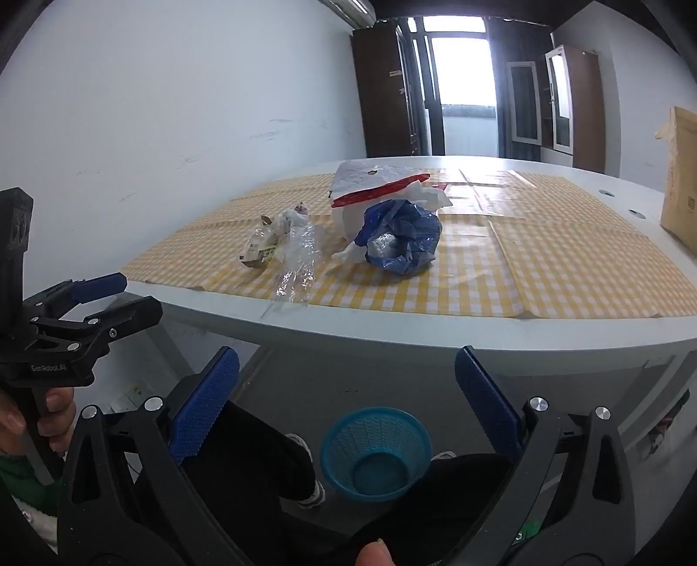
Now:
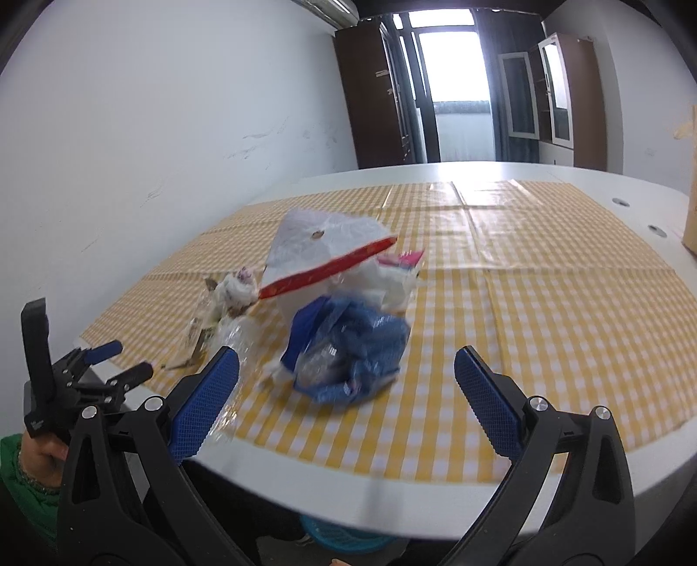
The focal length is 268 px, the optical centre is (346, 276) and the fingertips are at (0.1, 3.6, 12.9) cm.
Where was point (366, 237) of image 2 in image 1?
[408, 173]
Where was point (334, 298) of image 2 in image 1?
[394, 200]
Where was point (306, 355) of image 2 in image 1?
[374, 236]
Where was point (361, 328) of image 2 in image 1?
[413, 218]
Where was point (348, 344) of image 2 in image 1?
[403, 230]
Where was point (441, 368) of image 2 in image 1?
[463, 261]
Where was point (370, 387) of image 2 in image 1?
[418, 260]
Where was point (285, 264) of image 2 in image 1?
[348, 189]
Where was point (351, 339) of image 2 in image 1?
[406, 226]
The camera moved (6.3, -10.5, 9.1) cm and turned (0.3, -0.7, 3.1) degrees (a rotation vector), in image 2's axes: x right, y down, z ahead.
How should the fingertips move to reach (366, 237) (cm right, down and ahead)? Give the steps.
In image 1: (408, 173)
Lens distortion: too large to triangulate
Depth ≈ 24.8 cm
Right of the camera = (x - centre x) × depth / focal length = (366 - 346) × 24.8 / 268 = 1.9 cm
Down from the camera = (y - centre y) × depth / focal length = (237 - 276) × 24.8 / 268 = -3.6 cm
Offset = (right, down, depth) - fingertips = (1.9, -3.6, 24.8) - (0.1, 3.6, 12.9) = (1.8, -7.2, 11.9) cm
Between the fingers? no
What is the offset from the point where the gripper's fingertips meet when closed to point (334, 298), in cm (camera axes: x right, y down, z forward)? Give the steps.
In image 1: (394, 200)
Lens distortion: small
Corrected for the turn = (394, 200) rotated by (-0.3, 0.7, -3.1) degrees = (393, 199)
Shift in y = 199 - 298 = -99 px
Pixels from centre = 199 - 276 = -77 px
Depth = (focal length × move down - pixels from centre × move ahead) / shift = (268 × (-10.5) - (-77) × 9.1) / (-99) = (-2814 - (-700.7)) / (-99) = -2113.3 / (-99) = 21.3 cm
Right of the camera = (x - centre x) × depth / focal length = (334 - 346) × 21.3 / 268 = -1.0 cm
Down from the camera = (y - centre y) × depth / focal length = (298 - 276) × 21.3 / 268 = 1.7 cm
Offset = (right, down, depth) - fingertips = (-1.0, 1.7, 21.3) - (0.1, 3.6, 12.9) = (-1.1, -1.9, 8.4) cm
Between the fingers? no
